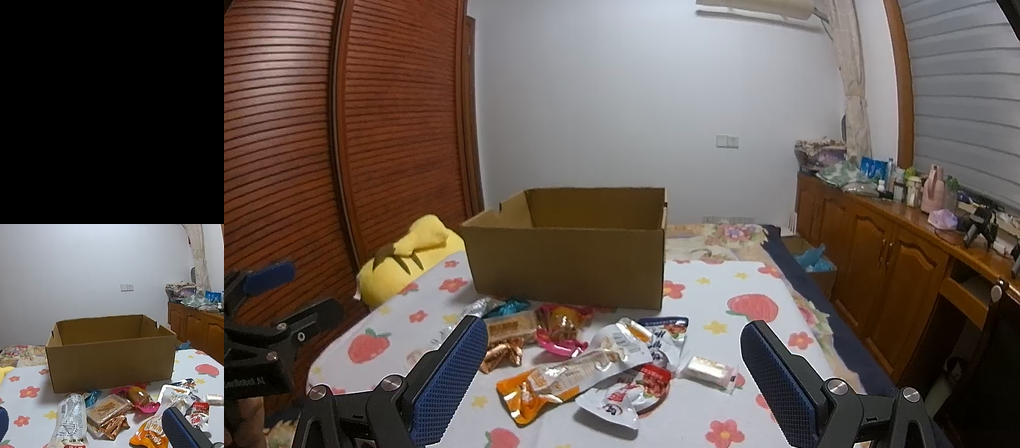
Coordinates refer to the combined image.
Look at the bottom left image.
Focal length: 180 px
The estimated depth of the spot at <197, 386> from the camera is 16.9 inches.
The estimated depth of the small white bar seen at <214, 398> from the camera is 13.9 inches.
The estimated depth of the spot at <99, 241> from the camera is 80.5 inches.
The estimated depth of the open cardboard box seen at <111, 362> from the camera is 16.2 inches.
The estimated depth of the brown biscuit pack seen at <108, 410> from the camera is 13.0 inches.
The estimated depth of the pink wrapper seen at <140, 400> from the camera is 13.6 inches.
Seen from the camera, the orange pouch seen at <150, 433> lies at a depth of 10.9 inches.
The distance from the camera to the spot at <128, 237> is 83.0 inches.
